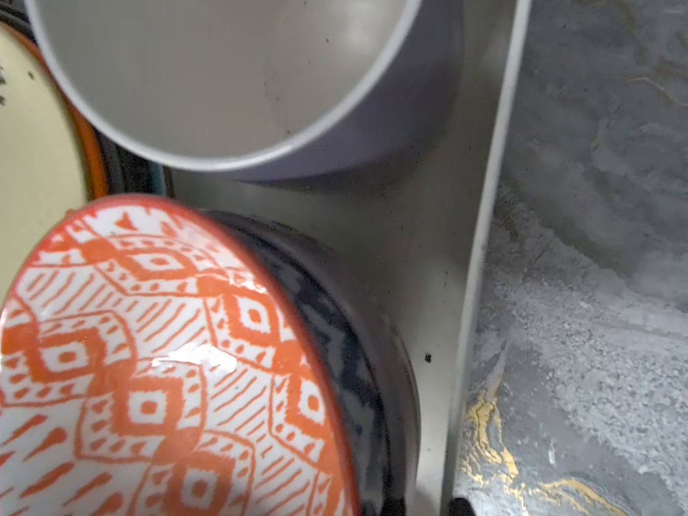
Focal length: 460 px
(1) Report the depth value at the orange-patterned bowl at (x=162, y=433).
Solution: 14.8 centimetres
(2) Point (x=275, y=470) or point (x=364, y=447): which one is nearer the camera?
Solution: Point (x=364, y=447)
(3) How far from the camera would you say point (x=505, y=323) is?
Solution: 16.0 centimetres
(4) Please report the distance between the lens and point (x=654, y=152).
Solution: 13.8 centimetres
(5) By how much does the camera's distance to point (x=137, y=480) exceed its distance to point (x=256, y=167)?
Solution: 5.2 centimetres
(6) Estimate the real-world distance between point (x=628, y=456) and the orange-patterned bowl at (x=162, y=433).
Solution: 15.3 centimetres
